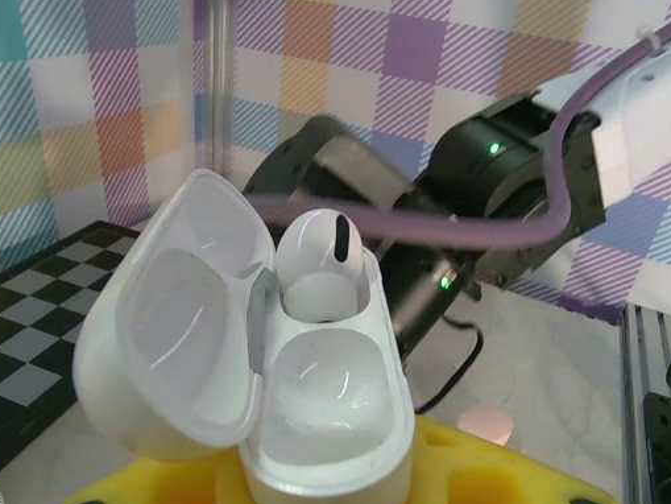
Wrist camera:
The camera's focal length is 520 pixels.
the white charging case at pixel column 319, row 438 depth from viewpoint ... 5.8 centimeters
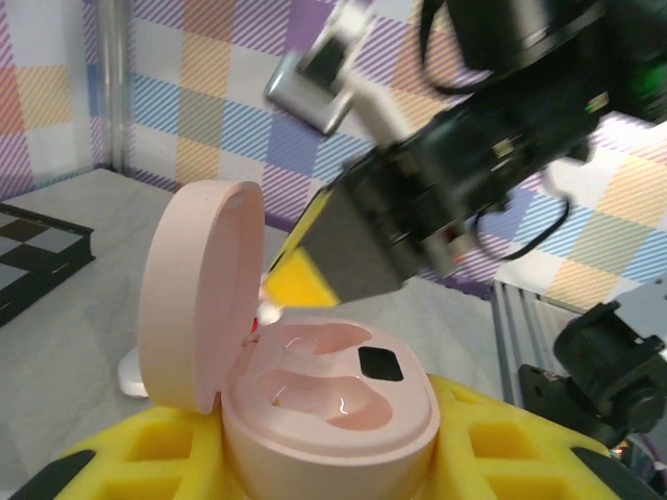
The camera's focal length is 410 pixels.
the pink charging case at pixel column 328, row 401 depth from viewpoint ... 7.3 centimeters
